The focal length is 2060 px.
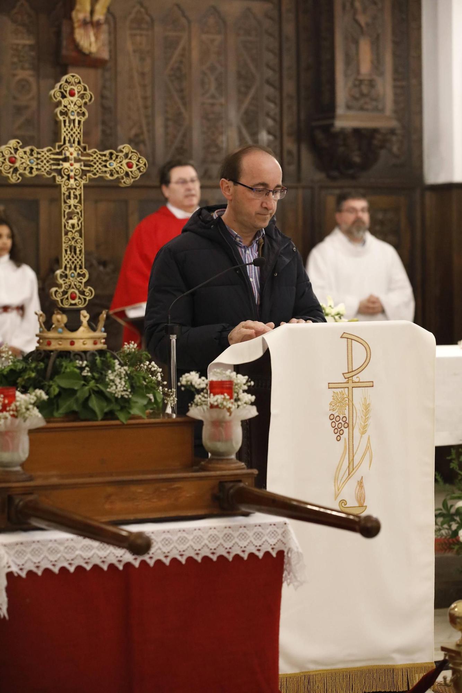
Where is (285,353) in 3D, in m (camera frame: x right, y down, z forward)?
(0.18, 0.02, 7.01)

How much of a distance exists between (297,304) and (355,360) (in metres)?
1.07

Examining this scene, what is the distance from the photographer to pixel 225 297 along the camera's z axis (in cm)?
780

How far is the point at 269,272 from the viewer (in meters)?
7.88

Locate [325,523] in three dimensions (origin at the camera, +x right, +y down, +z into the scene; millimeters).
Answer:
(235, 439, 5104)

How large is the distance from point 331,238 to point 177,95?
1.74 meters

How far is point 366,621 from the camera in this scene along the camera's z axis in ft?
23.8

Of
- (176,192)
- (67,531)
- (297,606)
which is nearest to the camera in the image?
(67,531)

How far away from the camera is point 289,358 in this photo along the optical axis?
7.05 m

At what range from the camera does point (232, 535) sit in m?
5.45

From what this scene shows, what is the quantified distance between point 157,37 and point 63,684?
12.1 meters

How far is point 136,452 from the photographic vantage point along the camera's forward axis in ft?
18.7

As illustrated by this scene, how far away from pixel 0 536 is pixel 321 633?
2.33 meters

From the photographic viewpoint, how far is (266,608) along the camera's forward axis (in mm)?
5577

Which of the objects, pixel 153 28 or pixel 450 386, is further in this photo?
pixel 153 28

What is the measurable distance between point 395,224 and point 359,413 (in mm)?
10755

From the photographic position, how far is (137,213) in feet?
55.1

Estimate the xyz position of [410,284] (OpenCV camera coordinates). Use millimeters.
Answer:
(1550, -533, 17783)

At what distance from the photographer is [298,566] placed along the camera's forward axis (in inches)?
221

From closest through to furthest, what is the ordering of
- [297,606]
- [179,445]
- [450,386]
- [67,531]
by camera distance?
[67,531] < [179,445] < [297,606] < [450,386]

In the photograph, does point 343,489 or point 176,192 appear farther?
point 176,192

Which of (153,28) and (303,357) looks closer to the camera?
(303,357)

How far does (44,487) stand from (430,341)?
2.53 m
